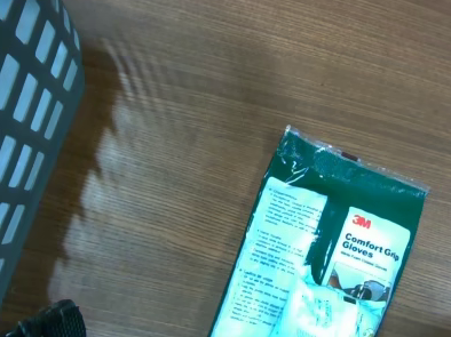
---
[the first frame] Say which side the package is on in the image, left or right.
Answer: right
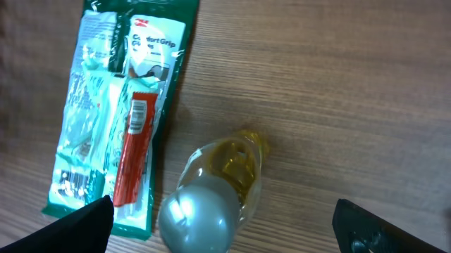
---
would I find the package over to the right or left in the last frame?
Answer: left
